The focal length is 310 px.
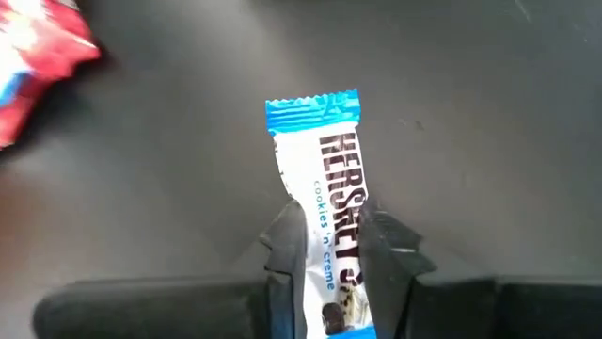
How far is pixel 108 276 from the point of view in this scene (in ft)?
0.503

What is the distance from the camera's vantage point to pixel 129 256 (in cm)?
15.3

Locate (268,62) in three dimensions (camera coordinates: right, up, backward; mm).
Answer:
(-16, 54, -159)

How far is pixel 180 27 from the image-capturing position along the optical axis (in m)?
0.169

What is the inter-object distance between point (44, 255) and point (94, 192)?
0.042m

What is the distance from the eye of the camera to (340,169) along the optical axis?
110 millimetres

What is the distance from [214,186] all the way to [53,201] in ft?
0.304

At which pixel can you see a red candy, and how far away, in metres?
(38, 65), 0.161 metres

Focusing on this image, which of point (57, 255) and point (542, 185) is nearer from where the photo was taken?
point (542, 185)

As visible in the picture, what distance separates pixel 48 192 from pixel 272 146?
5.00 inches

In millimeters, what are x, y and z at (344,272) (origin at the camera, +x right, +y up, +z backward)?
(16, -37, -107)

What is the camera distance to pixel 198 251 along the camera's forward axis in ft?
0.488

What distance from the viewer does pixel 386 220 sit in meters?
0.087

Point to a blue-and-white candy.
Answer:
(324, 161)

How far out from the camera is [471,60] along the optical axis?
0.473 feet

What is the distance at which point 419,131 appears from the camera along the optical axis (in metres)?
0.143

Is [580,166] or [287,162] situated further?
[580,166]

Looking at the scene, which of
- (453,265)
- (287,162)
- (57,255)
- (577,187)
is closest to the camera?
(453,265)

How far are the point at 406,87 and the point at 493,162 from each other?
0.052 metres
